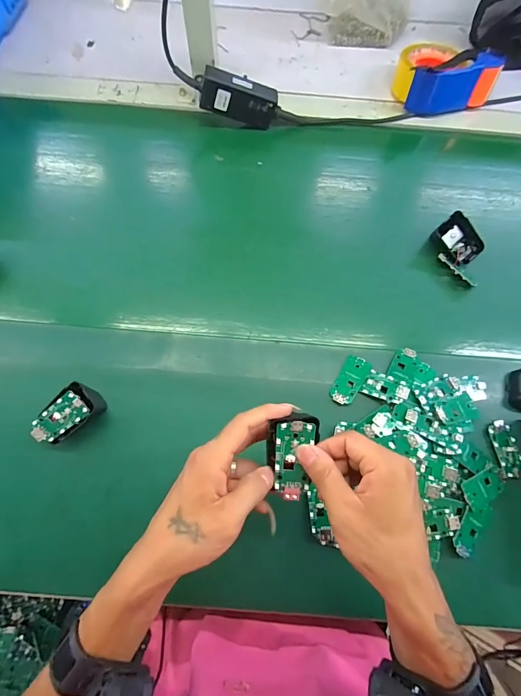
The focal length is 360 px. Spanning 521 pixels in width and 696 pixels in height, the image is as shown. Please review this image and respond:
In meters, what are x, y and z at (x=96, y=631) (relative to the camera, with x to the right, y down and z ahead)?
(-0.116, 0.201, 0.255)

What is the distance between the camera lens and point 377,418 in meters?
0.417

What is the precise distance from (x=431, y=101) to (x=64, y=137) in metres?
0.613

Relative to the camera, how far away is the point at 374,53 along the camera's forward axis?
2.182ft

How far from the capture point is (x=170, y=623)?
0.442 meters

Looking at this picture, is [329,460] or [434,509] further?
[434,509]

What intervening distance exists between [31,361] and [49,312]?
0.416 feet

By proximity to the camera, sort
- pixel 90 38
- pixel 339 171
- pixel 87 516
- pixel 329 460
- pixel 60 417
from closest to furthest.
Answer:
pixel 329 460, pixel 60 417, pixel 87 516, pixel 339 171, pixel 90 38

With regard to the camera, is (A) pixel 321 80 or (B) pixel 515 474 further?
(A) pixel 321 80

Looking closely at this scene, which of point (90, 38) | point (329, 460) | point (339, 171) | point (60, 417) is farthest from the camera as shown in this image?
point (90, 38)

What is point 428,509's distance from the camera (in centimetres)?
38.5

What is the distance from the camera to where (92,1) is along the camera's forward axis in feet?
2.301

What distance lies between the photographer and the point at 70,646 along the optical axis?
0.256 m

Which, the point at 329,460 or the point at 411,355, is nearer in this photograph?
the point at 329,460

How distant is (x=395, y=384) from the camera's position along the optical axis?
1.426 ft

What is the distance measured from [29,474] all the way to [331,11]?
965 millimetres

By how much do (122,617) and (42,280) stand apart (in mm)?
482

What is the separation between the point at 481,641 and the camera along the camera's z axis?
0.733 meters

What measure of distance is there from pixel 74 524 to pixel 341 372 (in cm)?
36.8

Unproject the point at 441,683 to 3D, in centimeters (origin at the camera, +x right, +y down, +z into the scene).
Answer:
(12.6, 23.3, 24.9)

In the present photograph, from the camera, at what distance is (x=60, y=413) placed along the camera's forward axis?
392 millimetres

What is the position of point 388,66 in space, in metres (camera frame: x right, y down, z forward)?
(0.237, -0.519, 0.659)

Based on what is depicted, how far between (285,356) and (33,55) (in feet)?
2.357
